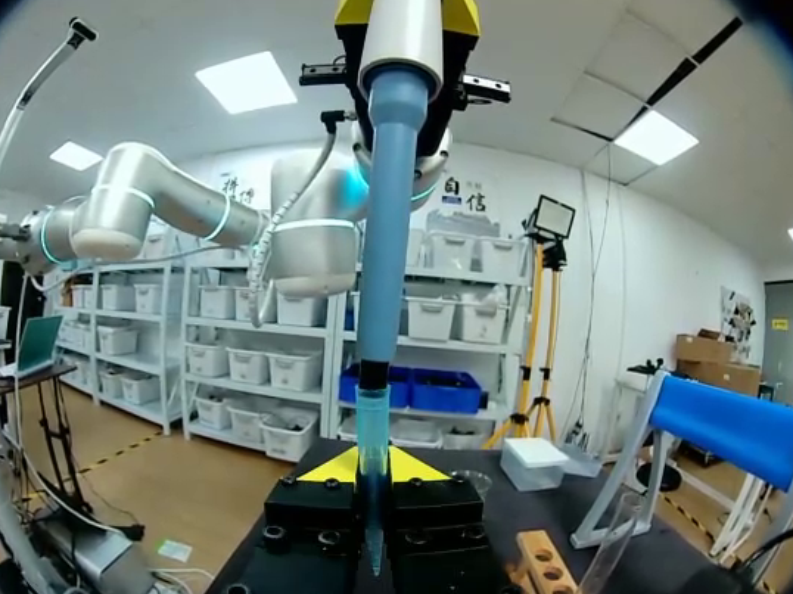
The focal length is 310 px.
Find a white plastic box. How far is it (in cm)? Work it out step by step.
Position in the image: (297, 372)
Edges: (295, 353), (296, 389)
Apparent span = √((296 − 295)² + (389 − 353)²) = 36 px
True span ≈ 23.1 cm
Distance from the camera = focal length × true span / apparent span = 310 × 23.1 / 36 = 198.9 cm
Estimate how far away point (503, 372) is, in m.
2.192
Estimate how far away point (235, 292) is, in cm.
203.5
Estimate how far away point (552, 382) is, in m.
2.252
